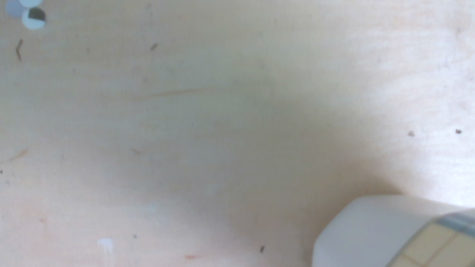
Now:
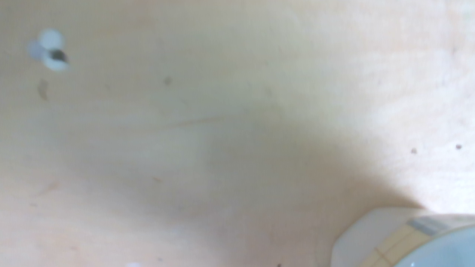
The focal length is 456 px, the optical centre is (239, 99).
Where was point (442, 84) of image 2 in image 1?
[445, 66]
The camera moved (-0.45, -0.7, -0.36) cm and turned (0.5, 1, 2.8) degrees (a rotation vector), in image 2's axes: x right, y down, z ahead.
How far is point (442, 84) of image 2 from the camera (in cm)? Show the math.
Match in image 1: (445, 66)
Lens distortion: small
Without the rotation = (445, 66) rotated by (-0.5, -1, -2.8) degrees = (434, 60)
Parallax in y = 60 - 84 = -24 px
Pixels from centre = 60 - 99 = -39 px
Depth = (focal length * move down - pixels from centre * move ahead) / parallax = (456 * (-0.7) - (-39) * (-0.36)) / (-24) = (-319.2 - 14.04) / (-24) = -333.24 / (-24) = 13.9 cm
